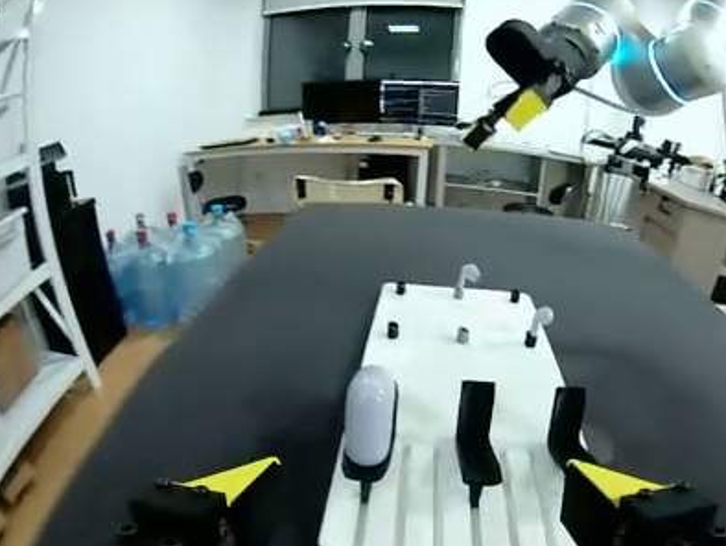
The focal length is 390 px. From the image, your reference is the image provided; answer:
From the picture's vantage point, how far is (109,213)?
1.853 meters

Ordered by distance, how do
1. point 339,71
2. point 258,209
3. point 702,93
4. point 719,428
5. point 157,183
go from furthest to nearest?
point 258,209, point 339,71, point 157,183, point 702,93, point 719,428

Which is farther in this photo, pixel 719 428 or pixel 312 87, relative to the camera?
pixel 312 87

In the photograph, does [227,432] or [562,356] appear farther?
[562,356]

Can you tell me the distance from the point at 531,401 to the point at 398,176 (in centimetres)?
240.1

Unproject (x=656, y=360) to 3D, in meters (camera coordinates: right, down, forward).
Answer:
(0.279, 0.077, 0.286)

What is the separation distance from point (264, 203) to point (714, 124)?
3.883 m

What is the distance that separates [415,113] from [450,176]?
0.524 m

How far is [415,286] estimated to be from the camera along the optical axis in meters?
0.414

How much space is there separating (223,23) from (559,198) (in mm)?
2836

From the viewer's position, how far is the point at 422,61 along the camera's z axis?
104.54 inches

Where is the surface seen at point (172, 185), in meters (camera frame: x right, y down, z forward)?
(-1.331, -0.632, 2.424)

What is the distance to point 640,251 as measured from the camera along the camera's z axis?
0.562 m

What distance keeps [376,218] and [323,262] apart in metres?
0.211

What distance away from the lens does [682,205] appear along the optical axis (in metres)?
1.354

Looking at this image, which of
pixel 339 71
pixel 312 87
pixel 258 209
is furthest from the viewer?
pixel 258 209

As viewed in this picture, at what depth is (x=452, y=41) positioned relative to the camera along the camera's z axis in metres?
2.545

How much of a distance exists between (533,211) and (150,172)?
2.346m

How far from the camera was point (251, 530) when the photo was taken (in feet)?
0.261

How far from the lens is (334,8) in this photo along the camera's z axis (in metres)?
2.574

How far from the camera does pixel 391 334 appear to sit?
1.060ft

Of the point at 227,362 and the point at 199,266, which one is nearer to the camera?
the point at 227,362

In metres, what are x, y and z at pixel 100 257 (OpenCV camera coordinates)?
(-1.220, -0.114, 1.497)
